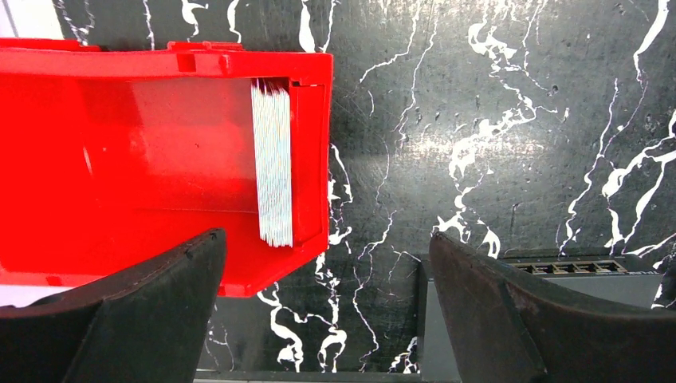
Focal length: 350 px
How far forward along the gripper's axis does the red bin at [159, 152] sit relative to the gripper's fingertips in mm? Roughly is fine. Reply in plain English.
Something like 88 mm.
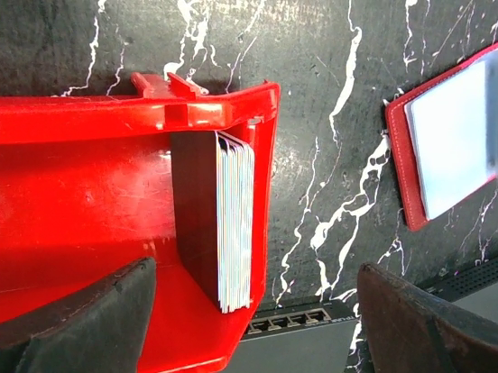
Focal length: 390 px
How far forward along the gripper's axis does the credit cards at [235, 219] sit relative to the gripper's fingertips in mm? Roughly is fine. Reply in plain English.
Something like 29 mm.
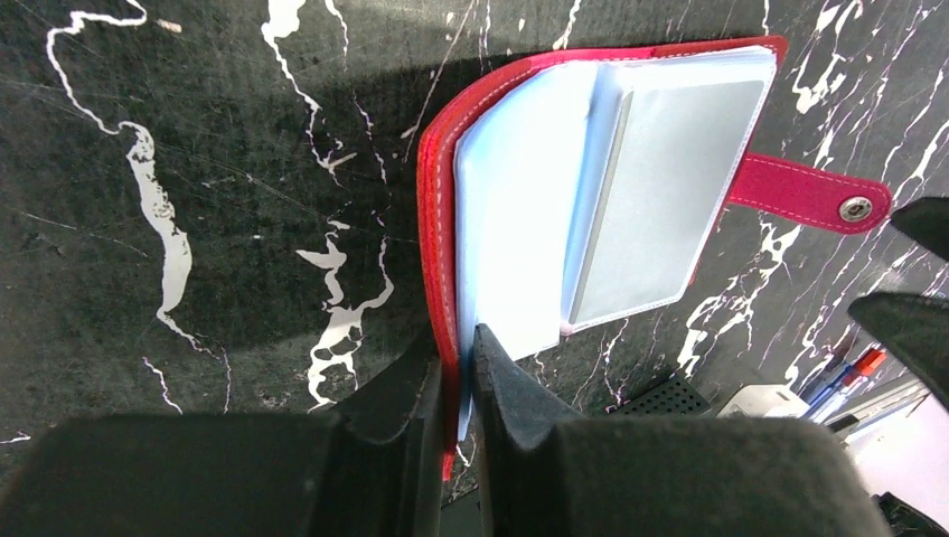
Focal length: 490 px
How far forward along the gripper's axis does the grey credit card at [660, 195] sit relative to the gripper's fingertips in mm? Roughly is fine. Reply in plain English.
Something like 36 mm.
